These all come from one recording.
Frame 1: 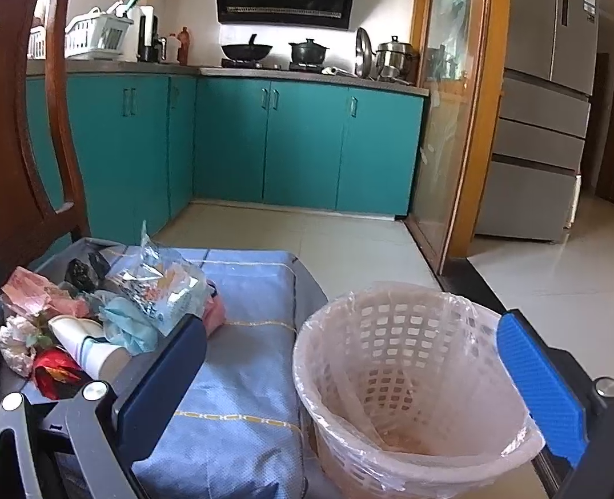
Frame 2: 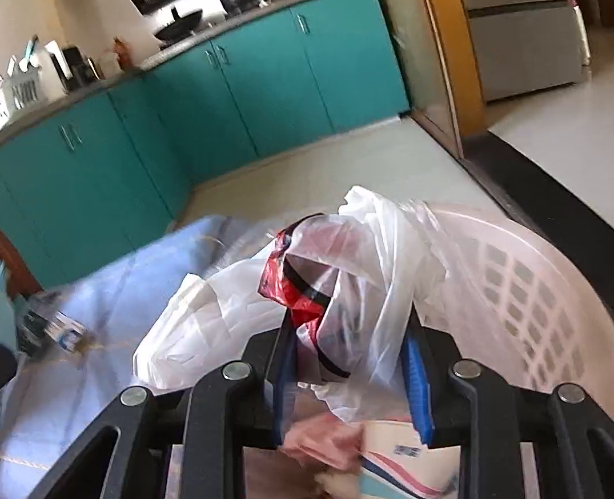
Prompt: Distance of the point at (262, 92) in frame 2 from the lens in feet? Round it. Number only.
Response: 5

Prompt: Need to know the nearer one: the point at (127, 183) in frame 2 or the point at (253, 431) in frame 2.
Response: point at (253, 431) in frame 2

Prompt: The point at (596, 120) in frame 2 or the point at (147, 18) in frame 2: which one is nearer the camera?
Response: point at (596, 120) in frame 2

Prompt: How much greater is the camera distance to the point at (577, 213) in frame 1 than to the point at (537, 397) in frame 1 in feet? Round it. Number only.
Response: 8

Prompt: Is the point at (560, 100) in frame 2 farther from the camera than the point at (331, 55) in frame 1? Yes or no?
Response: No.

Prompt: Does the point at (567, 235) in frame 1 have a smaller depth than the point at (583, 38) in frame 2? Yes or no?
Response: No.

